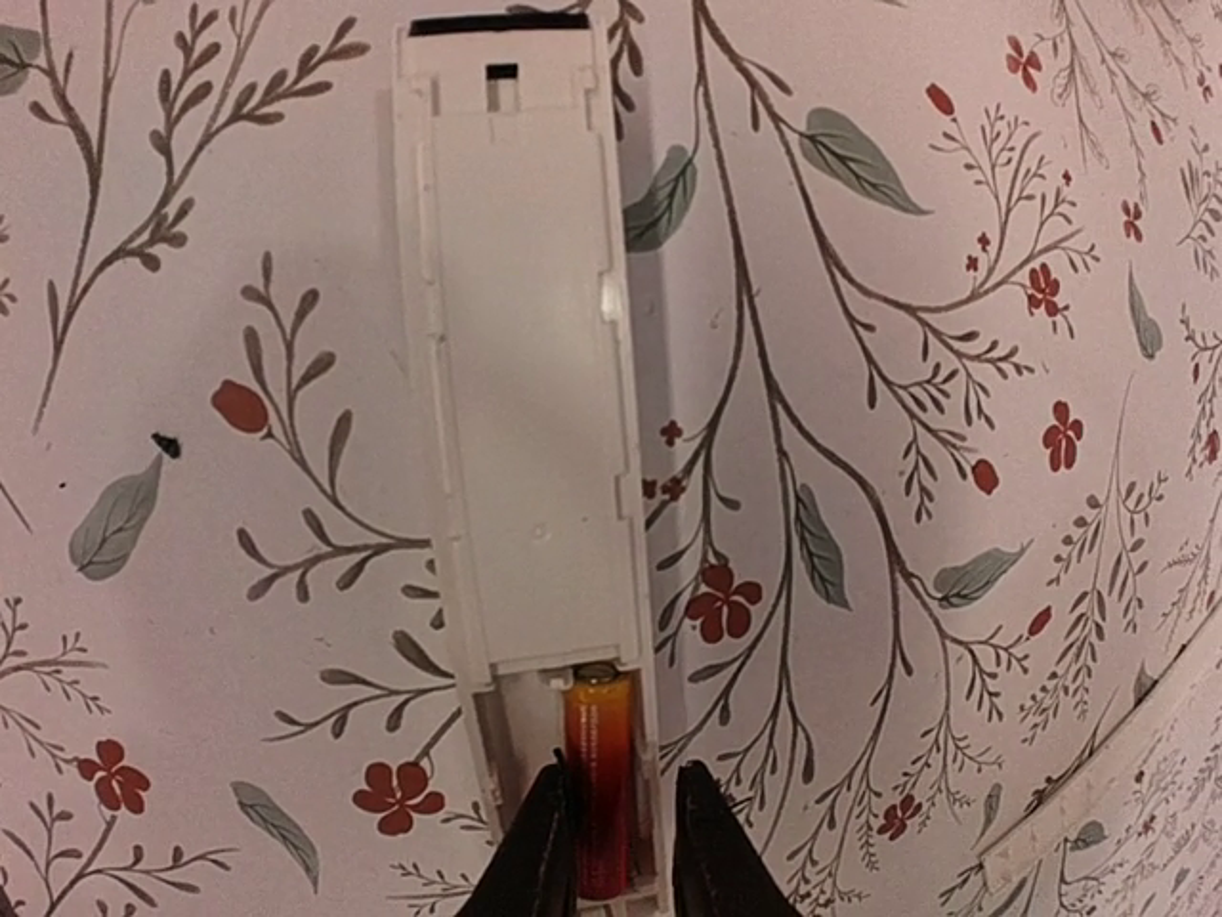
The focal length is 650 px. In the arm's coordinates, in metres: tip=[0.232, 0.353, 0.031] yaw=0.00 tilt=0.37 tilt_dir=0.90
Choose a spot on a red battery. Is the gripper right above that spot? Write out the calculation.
Red battery: at (600, 696)
Spot straight below the gripper: (593, 716)
Gap right in the image ≈ -0.003 m
Gap up in the image ≈ 0.019 m
Image right, in the arm's axes = (cos(yaw), sin(yaw)) = (cos(0.00), sin(0.00)) = (1.000, 0.000)
Image up, in the arm's axes = (-sin(yaw), cos(yaw)) = (0.000, 1.000)
Move = gap right · image right + gap up · image up = -0.003 · (1.000, 0.000) + 0.019 · (0.000, 1.000) = (-0.003, 0.019) m
Goal = tip + move = (0.232, 0.353) + (-0.003, 0.019) = (0.229, 0.372) m
Length of the move = √((-0.003)² + 0.019²) = 0.019 m
Lined up (within 0.02 m)? 0.019 < 0.02, so yes
